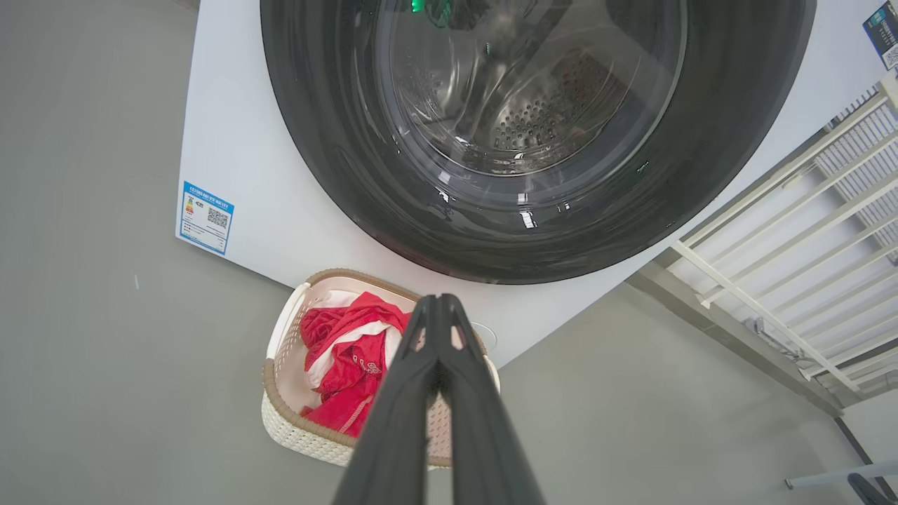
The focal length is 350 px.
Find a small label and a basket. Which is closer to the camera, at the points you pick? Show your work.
Small label: at (207, 212), depth ≈ 49.0 cm
Basket: at (295, 432), depth ≈ 33.4 cm
Compare the depths: 33.4 < 49.0
Closer to the camera: basket
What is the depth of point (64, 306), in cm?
40.4
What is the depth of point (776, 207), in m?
1.248
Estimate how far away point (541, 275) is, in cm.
45.2
